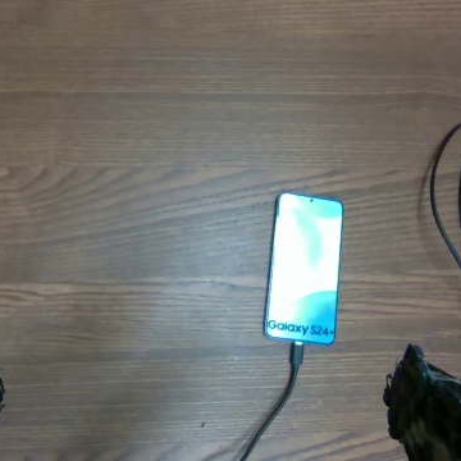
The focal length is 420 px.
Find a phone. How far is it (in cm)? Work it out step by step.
Pixel: (306, 268)
Edge pixels: (299, 342), (309, 197)
Apparent size = sqrt((309 - 299)**2 + (342 - 197)**2) = 145 px
Actual size ~ 15.7 cm
Distance = focal length * actual size / apparent size = 420 * 15.7 / 145 = 45.5 cm
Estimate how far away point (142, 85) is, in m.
0.475
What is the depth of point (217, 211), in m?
0.455
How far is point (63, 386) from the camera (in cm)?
40.5
